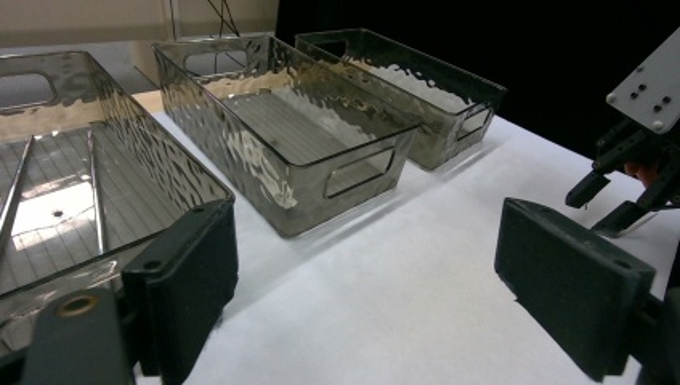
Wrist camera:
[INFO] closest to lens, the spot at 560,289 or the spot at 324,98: The spot at 560,289
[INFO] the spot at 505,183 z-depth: 42.1 cm
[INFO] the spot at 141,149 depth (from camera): 30.6 cm
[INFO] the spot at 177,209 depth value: 29.1 cm
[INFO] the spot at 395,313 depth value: 25.4 cm
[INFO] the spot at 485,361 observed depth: 23.6 cm
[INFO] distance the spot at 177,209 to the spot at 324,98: 21.7 cm
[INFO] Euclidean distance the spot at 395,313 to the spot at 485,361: 6.7 cm
